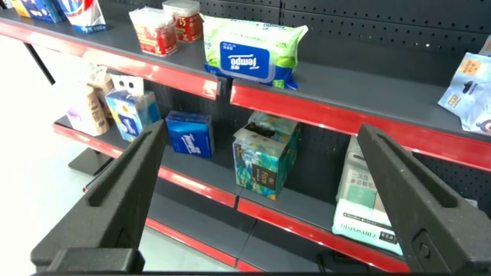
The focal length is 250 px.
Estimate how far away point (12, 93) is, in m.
1.767
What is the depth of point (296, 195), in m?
0.776
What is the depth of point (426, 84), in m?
0.480
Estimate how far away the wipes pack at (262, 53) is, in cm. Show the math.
Physical span ~ 17.0 cm
Edges: (205, 47), (296, 57)
Span in pixels = sqrt((296 - 205)**2 + (57 - 47)**2) = 92 px
Distance from the camera = focal length * physical span / span in pixels = 250 * 17.0 / 92 = 46.2 cm
